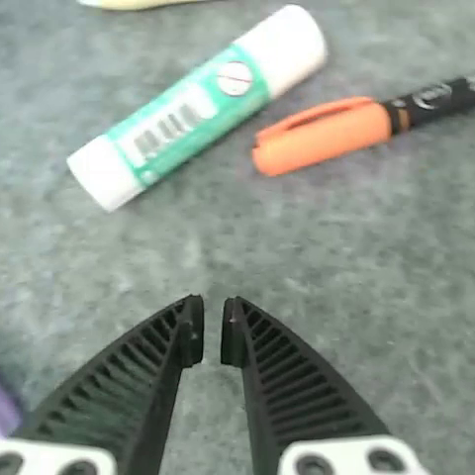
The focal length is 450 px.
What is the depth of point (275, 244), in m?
0.140
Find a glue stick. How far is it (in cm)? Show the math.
Location: (199, 104)
Opposite edges: (84, 189), (317, 25)
Apparent span = √((317 - 84)² + (189 - 25)²) = 285 px
Actual span ≈ 8.2 cm
Depth = focal length × actual span / apparent span = 450 × 8.2 / 285 = 12.9 cm
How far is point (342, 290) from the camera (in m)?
0.138
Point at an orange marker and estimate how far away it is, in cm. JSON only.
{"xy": [327, 133], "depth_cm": 13.2}
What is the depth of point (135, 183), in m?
0.128
